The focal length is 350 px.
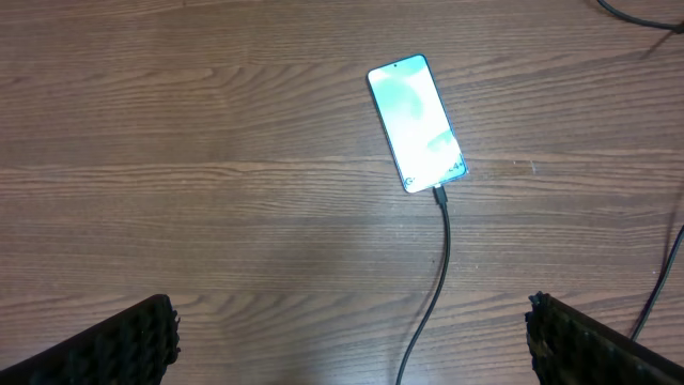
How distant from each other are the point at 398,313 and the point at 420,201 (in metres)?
0.13

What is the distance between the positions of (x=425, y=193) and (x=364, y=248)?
0.319ft

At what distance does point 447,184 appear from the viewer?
16.18 inches

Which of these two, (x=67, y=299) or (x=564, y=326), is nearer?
(x=564, y=326)

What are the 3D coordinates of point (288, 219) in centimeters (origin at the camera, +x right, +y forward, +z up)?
(-6.6, 41.9, -3.2)

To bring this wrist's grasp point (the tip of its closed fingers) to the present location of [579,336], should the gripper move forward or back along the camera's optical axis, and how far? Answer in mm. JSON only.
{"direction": "back", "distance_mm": 23}

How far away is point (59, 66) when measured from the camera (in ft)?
1.50

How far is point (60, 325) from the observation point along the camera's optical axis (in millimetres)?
427

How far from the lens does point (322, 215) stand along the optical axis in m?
0.42

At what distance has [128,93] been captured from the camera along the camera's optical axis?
447mm

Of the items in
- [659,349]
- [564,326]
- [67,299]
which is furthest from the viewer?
[67,299]

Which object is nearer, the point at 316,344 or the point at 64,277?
the point at 316,344

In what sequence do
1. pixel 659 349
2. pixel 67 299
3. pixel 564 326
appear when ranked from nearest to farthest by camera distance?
pixel 564 326 < pixel 659 349 < pixel 67 299

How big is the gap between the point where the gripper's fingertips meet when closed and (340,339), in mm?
337

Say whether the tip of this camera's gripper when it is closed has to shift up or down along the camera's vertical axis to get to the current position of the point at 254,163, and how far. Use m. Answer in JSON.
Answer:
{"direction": "up", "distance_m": 0.071}

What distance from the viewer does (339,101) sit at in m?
0.43

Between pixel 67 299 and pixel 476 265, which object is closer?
pixel 476 265

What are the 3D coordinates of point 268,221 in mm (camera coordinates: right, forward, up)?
(-89, 421, -35)

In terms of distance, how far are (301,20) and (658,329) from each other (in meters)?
0.55

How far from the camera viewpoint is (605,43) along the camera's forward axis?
41.5 centimetres

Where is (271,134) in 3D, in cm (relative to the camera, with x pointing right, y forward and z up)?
(-8.7, 43.0, 7.3)

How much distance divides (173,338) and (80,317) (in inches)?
17.48

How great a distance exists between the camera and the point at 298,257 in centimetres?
41.5

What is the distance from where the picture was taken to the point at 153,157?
1.434 feet

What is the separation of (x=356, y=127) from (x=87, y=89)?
1.174 feet

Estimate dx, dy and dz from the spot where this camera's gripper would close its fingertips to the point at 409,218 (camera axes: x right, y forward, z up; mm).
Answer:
(80, 315, 4)

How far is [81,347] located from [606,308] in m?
0.48
